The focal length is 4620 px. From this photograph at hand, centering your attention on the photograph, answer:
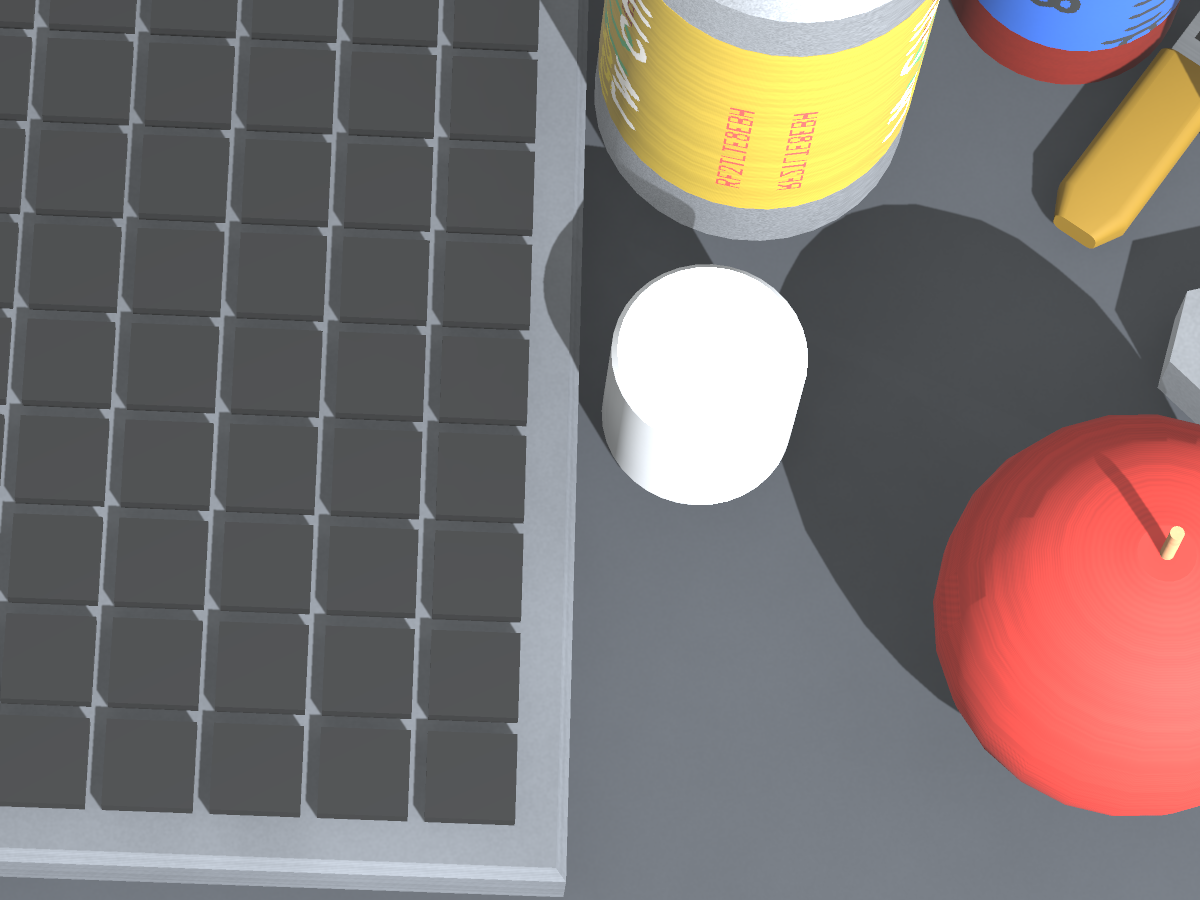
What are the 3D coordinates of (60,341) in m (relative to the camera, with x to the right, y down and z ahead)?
(-0.099, -0.020, 0.844)

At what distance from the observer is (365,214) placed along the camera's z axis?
85.6cm

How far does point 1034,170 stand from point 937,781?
12.5cm

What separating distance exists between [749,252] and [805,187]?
0.081 ft

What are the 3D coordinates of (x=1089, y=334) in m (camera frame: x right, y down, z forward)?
(0.093, -0.022, 0.875)

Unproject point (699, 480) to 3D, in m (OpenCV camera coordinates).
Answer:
(0.018, 0.006, 0.845)

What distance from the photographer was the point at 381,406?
0.843 m

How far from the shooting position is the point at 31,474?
0.834m

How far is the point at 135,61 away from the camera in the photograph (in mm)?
868

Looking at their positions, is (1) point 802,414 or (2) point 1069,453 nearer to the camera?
(2) point 1069,453

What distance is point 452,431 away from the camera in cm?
84.5

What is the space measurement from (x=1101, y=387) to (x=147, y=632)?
187 mm

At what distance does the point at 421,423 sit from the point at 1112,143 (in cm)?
14.5

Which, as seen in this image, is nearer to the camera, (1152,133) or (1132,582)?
(1132,582)

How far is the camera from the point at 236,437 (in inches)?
33.04

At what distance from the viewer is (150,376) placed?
84.3 cm

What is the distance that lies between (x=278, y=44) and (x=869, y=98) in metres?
0.117

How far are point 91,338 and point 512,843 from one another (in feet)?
0.400

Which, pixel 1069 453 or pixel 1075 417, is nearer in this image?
pixel 1069 453

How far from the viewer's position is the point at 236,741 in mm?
819

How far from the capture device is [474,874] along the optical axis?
2.681 ft
